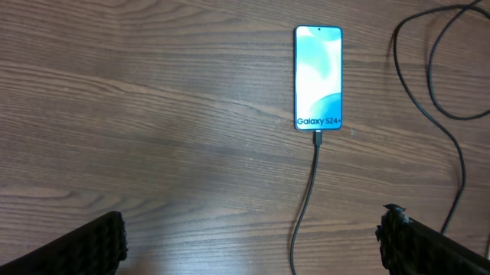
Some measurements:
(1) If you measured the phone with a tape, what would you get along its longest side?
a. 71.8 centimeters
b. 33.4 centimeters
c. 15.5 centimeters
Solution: c
